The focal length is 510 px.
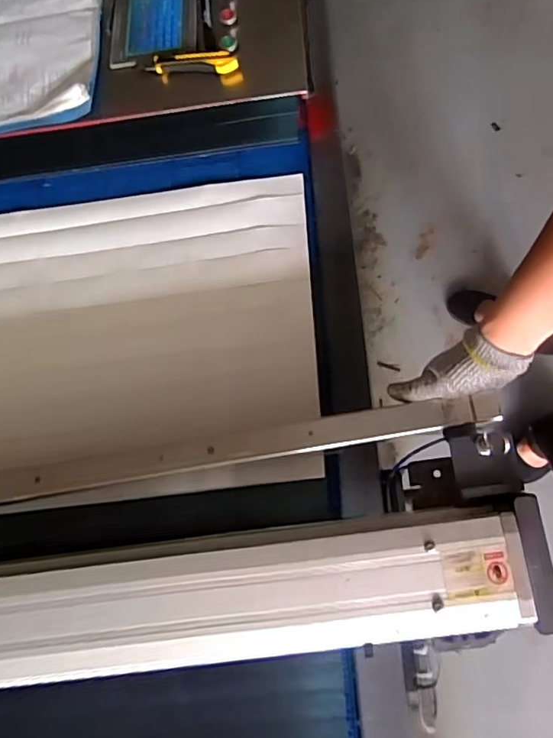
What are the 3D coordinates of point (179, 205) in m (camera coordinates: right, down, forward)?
(-0.135, -0.238, 0.725)

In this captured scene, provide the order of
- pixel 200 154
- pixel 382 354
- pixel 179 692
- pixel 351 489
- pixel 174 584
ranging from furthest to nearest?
pixel 382 354 → pixel 200 154 → pixel 351 489 → pixel 179 692 → pixel 174 584

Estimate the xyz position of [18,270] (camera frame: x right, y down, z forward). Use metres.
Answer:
(-0.351, -0.148, 0.760)

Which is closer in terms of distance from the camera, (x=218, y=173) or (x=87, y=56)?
(x=218, y=173)

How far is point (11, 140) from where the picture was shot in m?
0.813

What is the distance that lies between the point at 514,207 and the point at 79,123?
1161mm

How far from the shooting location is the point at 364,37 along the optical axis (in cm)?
165.6

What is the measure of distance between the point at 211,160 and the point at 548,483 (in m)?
1.063

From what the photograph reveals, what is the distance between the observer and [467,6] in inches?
62.32

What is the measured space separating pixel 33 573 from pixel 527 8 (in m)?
2.124

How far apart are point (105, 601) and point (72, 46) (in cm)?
82.1

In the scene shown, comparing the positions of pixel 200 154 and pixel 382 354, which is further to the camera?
pixel 382 354

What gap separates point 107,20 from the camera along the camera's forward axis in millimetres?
838

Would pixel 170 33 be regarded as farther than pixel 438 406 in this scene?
Yes

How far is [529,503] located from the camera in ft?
1.433

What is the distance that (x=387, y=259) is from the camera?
1404mm

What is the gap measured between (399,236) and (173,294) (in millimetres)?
906

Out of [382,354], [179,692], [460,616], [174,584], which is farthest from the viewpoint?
[382,354]

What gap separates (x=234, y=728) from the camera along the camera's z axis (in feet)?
1.901

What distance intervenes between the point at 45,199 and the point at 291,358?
0.444m

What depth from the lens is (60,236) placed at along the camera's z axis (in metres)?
0.758

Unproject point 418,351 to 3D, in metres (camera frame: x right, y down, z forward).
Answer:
(0.384, -0.056, 1.346)

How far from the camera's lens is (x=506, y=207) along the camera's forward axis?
1370 millimetres
